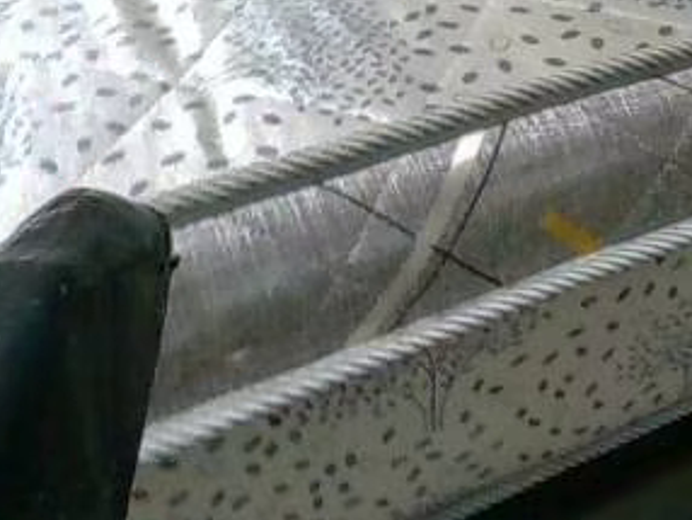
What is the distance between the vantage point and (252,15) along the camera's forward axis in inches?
15.97

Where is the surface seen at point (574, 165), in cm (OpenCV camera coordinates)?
(8.5, -3.5, 36.1)

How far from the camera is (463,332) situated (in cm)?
36.2

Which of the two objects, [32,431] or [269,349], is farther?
[269,349]

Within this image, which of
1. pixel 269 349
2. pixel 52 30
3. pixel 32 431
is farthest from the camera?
pixel 52 30

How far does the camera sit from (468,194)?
1.143 feet

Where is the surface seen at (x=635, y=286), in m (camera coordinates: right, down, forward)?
(0.116, 0.010, 0.392)

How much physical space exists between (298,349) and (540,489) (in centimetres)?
20.0

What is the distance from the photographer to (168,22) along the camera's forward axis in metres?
0.405

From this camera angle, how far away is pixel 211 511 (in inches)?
14.72

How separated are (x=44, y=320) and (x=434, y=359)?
0.303 m

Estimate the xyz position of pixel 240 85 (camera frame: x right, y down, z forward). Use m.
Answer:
(-0.040, -0.066, 0.372)

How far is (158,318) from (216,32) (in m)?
0.310

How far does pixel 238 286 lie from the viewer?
32.6 cm

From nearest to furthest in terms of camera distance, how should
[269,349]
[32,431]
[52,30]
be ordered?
[32,431] → [269,349] → [52,30]

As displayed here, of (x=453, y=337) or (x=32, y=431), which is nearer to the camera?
(x=32, y=431)

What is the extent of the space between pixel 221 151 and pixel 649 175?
0.534 feet

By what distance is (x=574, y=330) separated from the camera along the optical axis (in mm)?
397

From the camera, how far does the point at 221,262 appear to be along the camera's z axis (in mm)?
323

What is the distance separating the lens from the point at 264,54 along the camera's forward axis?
385mm

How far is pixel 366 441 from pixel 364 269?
80 millimetres

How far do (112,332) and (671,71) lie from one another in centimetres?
33.5
